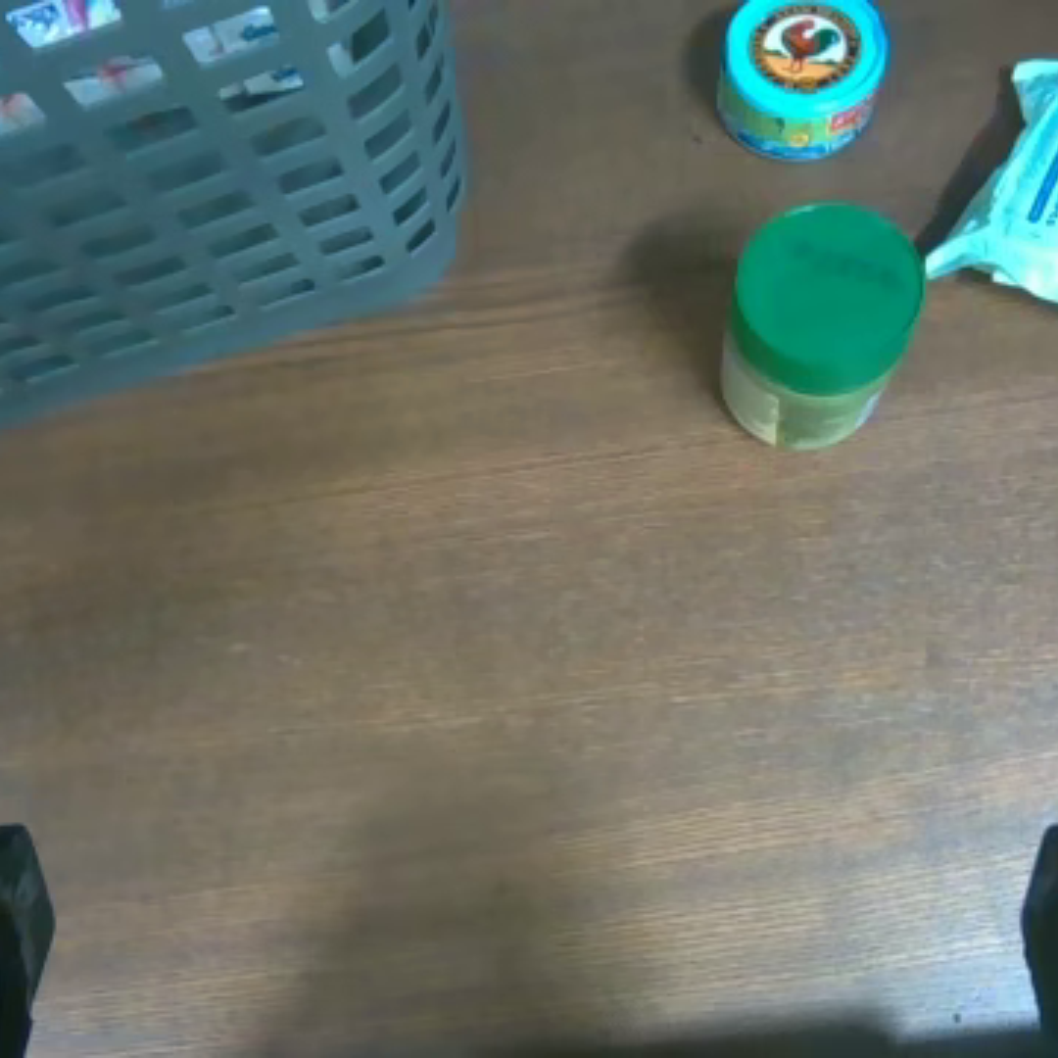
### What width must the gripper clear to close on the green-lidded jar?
6.0 centimeters

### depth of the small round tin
42.8 centimeters

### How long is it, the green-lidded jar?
9.8 centimeters

